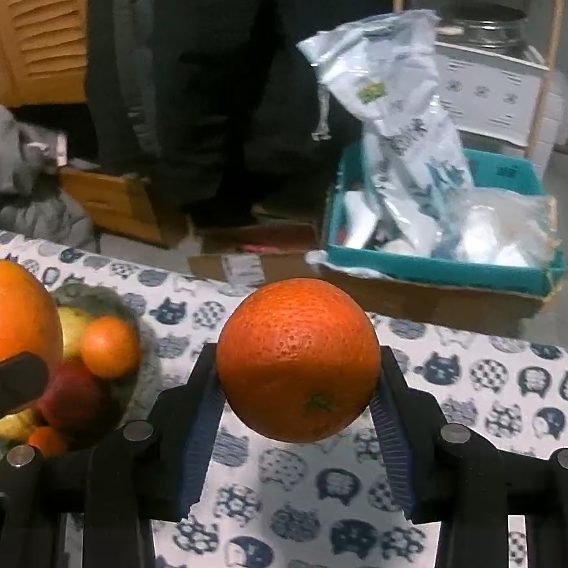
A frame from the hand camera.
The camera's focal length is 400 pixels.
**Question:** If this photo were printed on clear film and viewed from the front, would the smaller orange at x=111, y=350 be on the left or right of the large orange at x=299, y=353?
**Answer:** Left

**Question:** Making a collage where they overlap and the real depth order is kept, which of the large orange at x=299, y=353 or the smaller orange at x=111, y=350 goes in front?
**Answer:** The large orange

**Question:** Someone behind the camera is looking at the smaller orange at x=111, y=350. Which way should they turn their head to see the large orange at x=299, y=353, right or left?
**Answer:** Right

